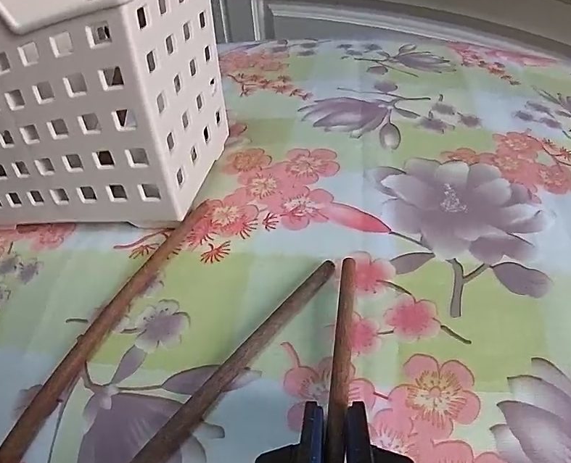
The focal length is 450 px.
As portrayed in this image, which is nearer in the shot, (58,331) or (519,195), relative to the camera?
(58,331)

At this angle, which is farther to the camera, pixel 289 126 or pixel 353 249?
pixel 289 126

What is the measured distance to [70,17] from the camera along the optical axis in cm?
13.0

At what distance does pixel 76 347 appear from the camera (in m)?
0.153

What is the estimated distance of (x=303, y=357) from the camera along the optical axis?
0.146 m

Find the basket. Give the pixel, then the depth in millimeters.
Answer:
(67, 97), 156 millimeters

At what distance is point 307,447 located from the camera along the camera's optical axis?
93 mm

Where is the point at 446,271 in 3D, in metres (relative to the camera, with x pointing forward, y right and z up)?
(0.168, 0.063, -0.015)

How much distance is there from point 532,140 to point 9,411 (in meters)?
0.301

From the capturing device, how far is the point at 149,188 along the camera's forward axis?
186mm

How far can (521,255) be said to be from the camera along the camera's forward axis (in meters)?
0.171

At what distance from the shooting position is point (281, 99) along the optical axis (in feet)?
0.953

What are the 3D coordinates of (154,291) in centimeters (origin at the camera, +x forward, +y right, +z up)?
(17.6, -5.4, -2.3)

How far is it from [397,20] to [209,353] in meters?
0.547

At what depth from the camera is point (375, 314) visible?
15.6 cm

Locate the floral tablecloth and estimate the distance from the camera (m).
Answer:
(547,337), 0.140 m

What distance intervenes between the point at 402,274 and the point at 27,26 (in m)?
0.173

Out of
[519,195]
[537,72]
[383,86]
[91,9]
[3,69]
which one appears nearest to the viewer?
[91,9]

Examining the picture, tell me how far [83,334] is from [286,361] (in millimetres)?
80
